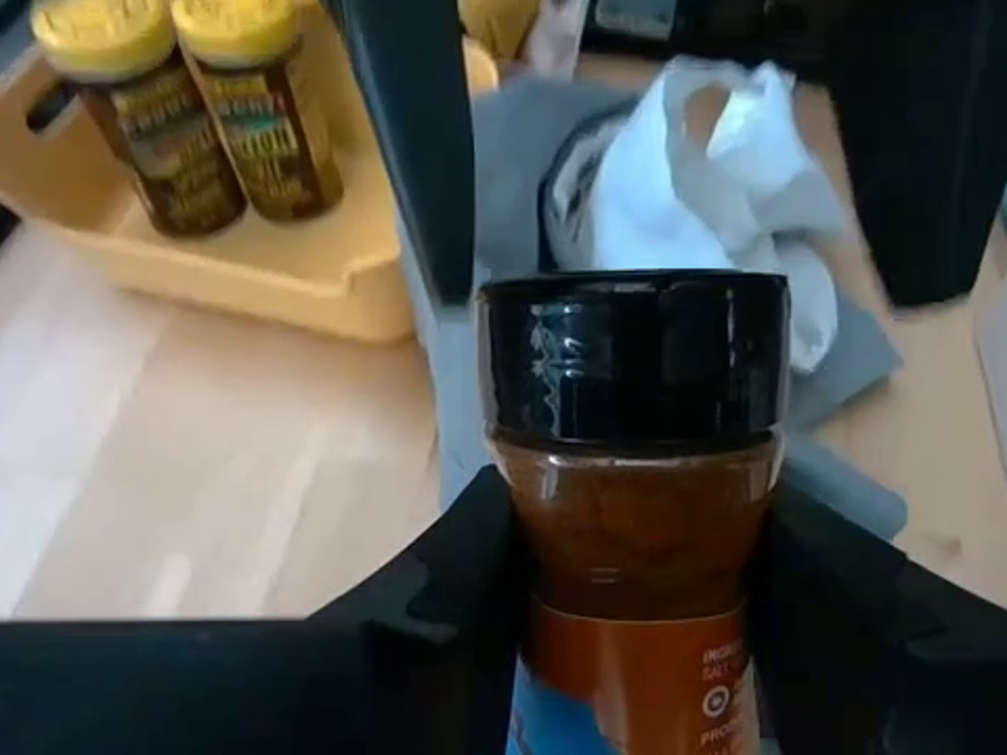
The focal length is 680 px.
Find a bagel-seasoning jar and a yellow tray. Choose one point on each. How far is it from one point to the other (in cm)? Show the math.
Bagel-seasoning jar: pixel (632, 357), depth ≈ 8.0 cm
Yellow tray: pixel (217, 273), depth ≈ 28.7 cm
Gap across the image ≈ 15.7 cm
Depth gap = 28.7 − 8.0 = 20.7 cm
Total distance = √(gap across the image² + depth gap²) = √(15.7² + 20.7²) = 26.0 cm
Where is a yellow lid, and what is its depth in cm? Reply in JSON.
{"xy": [105, 38], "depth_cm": 26.3}
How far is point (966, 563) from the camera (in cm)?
28.9
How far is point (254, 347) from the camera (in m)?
0.32
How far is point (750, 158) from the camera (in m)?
0.27
